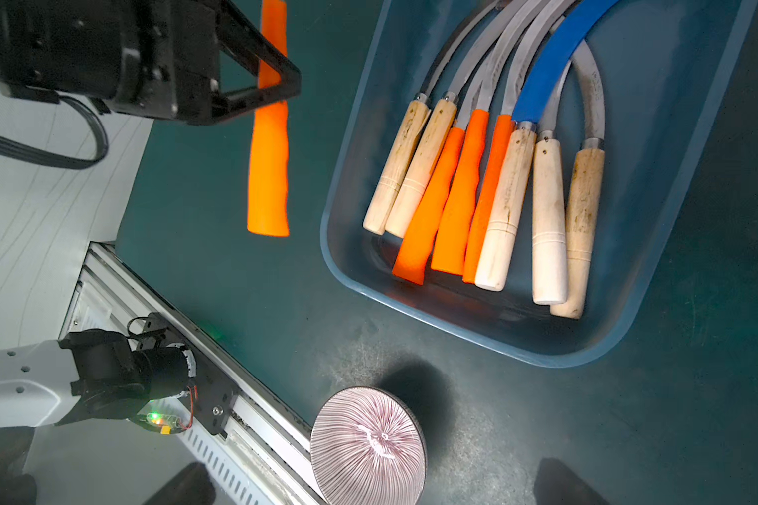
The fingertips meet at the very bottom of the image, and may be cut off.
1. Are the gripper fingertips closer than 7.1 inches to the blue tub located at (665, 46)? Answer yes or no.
no
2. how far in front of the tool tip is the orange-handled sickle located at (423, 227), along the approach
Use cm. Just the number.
25.1
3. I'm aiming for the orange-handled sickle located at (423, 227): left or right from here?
right
